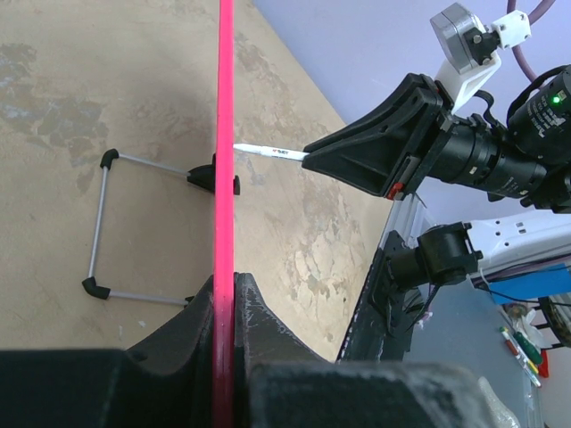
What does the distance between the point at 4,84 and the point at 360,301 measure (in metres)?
0.53

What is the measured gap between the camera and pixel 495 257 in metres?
0.57

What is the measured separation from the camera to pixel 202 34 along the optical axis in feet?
1.96

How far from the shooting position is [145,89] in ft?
1.52

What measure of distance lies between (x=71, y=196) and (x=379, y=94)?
665mm

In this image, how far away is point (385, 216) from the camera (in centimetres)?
78.9

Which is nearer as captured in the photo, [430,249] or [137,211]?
[137,211]

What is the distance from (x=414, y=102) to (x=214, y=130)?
287 mm

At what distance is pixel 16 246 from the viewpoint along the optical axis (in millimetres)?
294

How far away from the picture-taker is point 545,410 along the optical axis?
0.95 m

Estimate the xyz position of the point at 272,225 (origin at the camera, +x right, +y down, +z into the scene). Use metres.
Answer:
(-0.019, 0.015, 0.534)

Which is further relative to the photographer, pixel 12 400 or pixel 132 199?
pixel 132 199

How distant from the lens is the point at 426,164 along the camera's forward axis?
33.9cm

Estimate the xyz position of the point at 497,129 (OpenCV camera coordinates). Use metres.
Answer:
(0.184, -0.073, 0.348)

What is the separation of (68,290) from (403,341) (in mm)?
515

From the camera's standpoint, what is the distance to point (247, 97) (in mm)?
615

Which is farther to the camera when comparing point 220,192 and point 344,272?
point 344,272

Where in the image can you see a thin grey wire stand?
(98, 224)
